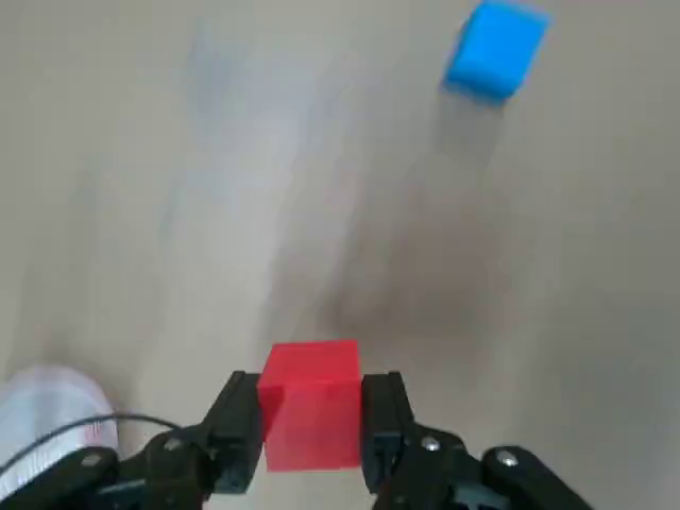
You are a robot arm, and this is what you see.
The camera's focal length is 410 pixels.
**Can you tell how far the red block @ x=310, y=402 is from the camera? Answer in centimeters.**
The camera is 12.6 centimeters from the red block @ x=310, y=402.

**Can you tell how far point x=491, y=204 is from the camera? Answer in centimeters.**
The camera is 24.8 centimeters from point x=491, y=204.

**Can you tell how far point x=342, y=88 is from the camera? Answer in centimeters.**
The camera is 23.9 centimeters from point x=342, y=88.

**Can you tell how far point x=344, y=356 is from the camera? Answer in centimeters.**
The camera is 14.6 centimeters from point x=344, y=356.

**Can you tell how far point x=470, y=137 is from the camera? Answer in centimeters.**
The camera is 24.2 centimeters from point x=470, y=137.

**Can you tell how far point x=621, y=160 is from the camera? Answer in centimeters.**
The camera is 24.4 centimeters from point x=621, y=160.

